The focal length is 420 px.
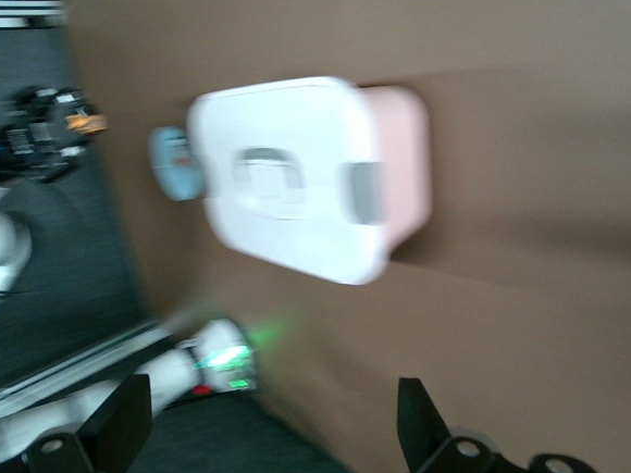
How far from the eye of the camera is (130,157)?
1295mm

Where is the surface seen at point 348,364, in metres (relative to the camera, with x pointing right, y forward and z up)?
(0.064, 0.821, -0.249)

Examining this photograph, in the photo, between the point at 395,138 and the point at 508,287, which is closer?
the point at 395,138

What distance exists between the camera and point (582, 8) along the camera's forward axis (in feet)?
1.234

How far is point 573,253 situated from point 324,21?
43.3 cm

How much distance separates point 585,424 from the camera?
50.9cm

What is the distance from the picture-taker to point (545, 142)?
1.429ft

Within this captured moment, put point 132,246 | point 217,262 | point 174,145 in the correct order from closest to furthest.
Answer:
point 174,145 → point 217,262 → point 132,246

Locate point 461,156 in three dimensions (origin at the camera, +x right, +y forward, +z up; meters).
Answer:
(0.175, 0.506, 0.097)

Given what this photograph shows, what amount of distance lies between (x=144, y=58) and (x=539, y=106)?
91.8 cm

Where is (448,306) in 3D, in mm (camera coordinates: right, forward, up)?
(187, 596, -98)

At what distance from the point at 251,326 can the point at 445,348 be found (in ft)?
1.881

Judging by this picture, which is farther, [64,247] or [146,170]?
[64,247]

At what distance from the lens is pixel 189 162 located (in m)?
1.003

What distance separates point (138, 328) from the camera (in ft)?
5.384

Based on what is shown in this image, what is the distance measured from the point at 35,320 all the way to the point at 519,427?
1.533 m

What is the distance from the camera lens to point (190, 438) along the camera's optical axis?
110.2 centimetres

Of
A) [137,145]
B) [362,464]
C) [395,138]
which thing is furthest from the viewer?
[137,145]

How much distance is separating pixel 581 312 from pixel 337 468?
2.440ft

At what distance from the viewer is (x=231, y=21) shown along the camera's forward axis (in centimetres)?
72.6

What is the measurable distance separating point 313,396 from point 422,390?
885mm

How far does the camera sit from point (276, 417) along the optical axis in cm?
114.8
